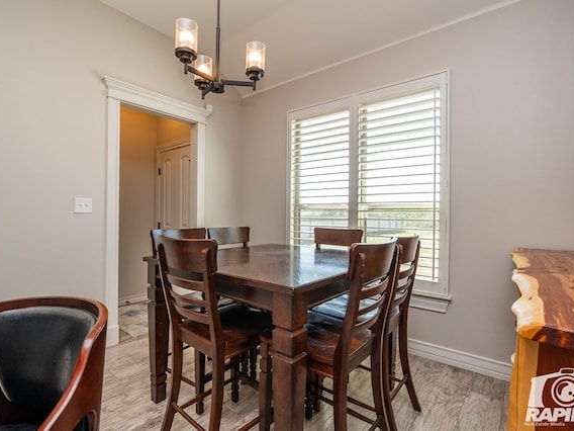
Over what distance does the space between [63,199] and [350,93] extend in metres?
2.70

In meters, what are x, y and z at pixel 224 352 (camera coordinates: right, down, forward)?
(-0.27, 0.60, 1.25)

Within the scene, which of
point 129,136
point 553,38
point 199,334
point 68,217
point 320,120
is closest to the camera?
point 199,334

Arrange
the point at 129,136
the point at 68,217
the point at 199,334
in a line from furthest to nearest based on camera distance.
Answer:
1. the point at 129,136
2. the point at 68,217
3. the point at 199,334

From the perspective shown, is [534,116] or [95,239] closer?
[534,116]

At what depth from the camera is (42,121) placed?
2202mm

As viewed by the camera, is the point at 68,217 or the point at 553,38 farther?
the point at 68,217

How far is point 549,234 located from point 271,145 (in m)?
2.69

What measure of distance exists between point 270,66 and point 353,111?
3.81 ft

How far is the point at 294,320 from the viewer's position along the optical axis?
42.9 inches

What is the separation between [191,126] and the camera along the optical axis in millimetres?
3353

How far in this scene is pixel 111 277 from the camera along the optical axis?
2.55 meters

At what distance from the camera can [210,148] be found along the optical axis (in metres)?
3.44

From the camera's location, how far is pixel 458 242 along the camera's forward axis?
2239mm

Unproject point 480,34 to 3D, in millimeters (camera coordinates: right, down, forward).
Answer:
(1453, -1355, 2159)

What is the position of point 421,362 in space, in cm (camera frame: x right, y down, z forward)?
(108, 118, 230)

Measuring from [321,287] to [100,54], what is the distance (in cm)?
278

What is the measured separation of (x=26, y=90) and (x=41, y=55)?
315mm

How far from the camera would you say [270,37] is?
2.93 m

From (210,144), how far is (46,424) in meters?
3.20

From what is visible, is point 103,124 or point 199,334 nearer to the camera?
point 199,334

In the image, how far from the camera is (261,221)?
3.59 meters

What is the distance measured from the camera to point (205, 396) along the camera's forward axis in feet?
4.68
